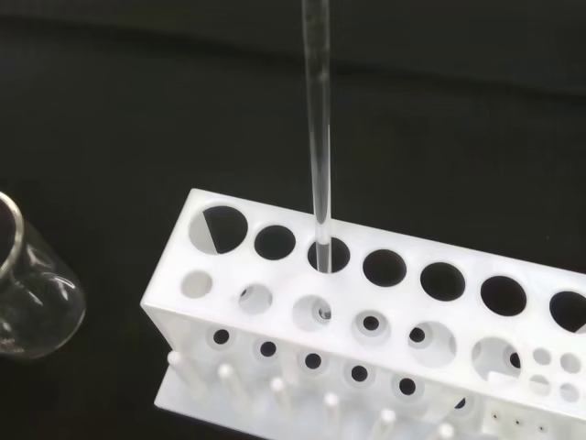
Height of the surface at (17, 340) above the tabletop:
33 mm
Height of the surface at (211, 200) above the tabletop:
89 mm
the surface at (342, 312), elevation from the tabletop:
91 mm
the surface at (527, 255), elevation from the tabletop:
0 mm
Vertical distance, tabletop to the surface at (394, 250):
91 mm
